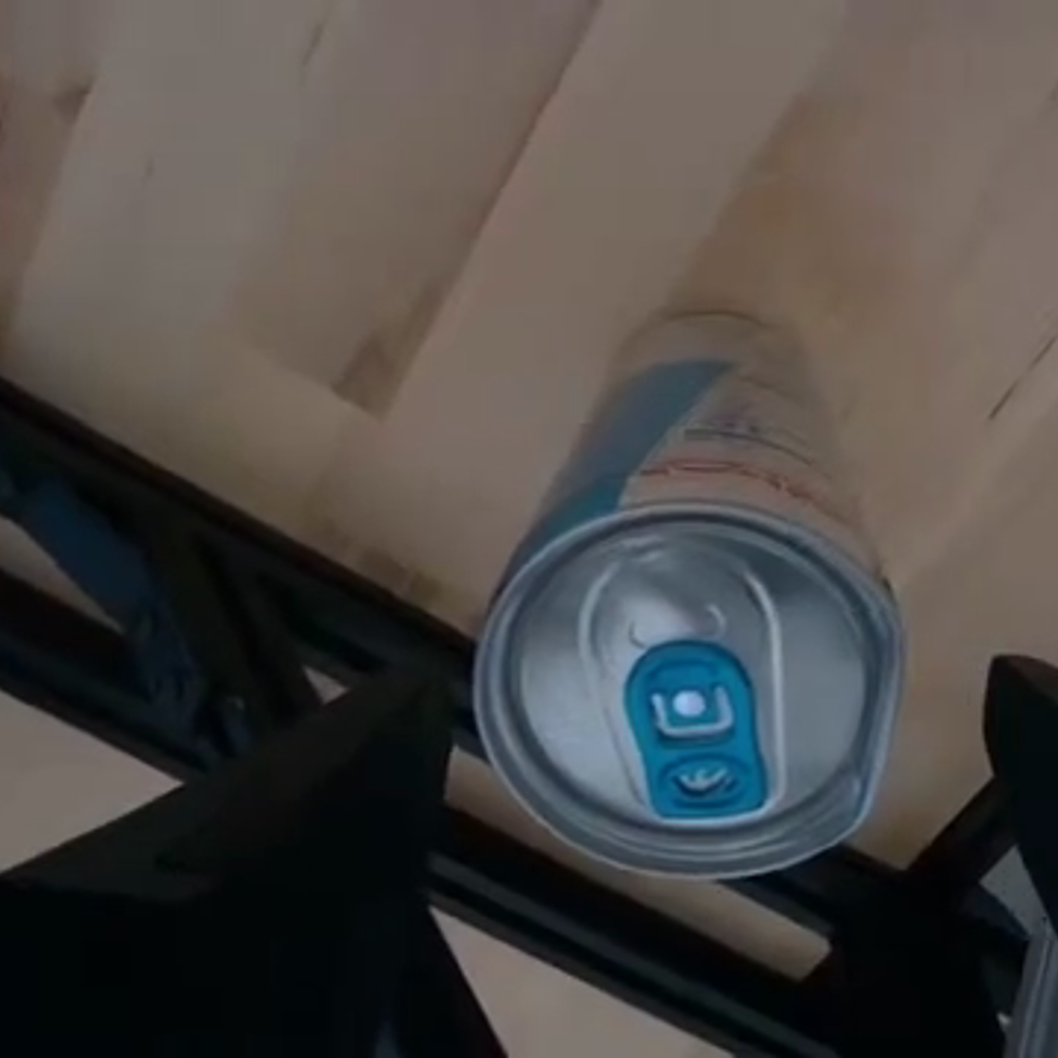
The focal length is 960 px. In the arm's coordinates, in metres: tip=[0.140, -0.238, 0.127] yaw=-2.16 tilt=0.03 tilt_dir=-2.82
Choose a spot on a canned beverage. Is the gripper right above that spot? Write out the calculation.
Canned beverage: pixel (689, 656)
Spot straight below the gripper: (733, 667)
Offset right in the picture ≈ -0.006 m
Offset up in the picture ≈ 0.001 m
Picture right, in the arm's axes = (cos(yaw), sin(yaw)) = (cos(-2.16), sin(-2.16)) = (-0.556, -0.831)
Picture up, in the arm's axes = (-sin(yaw), cos(yaw)) = (0.831, -0.556)
Move = offset right · picture right + offset up · picture up = -0.006 · (-0.556, -0.831) + 0.001 · (0.831, -0.556) = (0.004, 0.004) m
Target = tip + move = (0.140, -0.238) + (0.004, 0.004) = (0.144, -0.234) m
Length of the move = √(0.004² + 0.004²) = 0.006 m
Lined up (within 0.02 m)? 0.006 < 0.02, so yes
